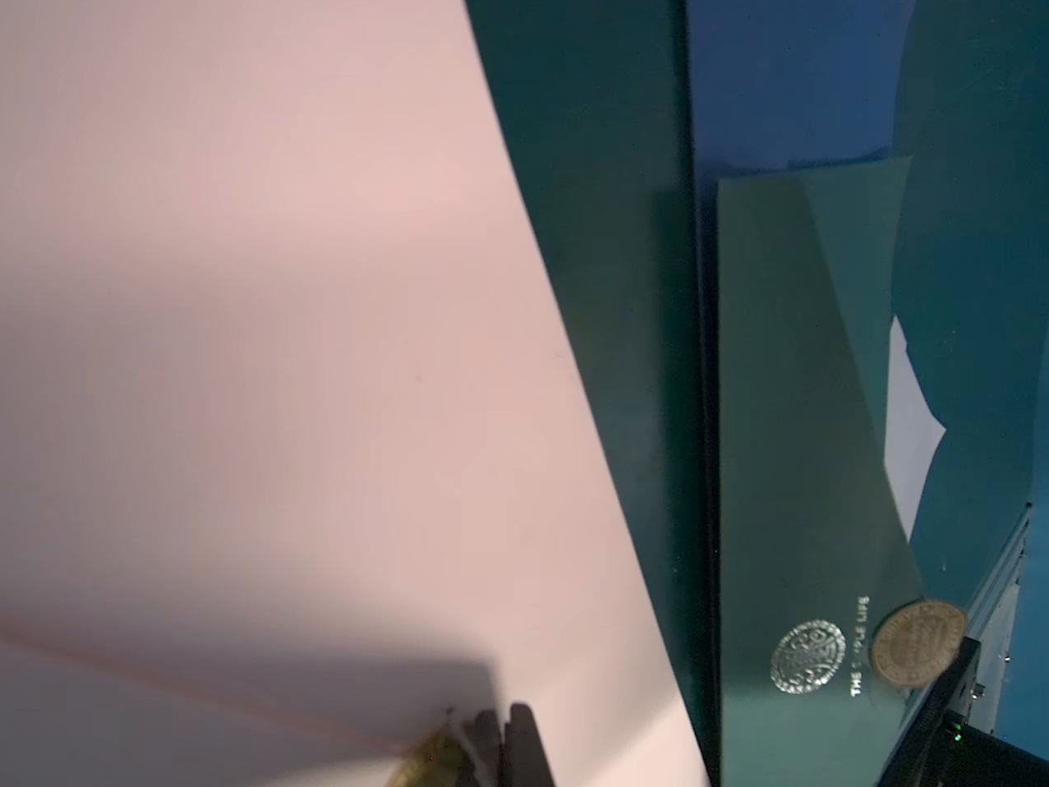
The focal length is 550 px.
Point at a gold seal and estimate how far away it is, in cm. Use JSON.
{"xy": [916, 646], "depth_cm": 14.2}
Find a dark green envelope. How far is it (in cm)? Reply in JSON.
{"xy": [806, 228], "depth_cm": 11.3}
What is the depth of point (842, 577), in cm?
13.3
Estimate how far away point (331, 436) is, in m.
0.071
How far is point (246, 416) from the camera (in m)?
0.064
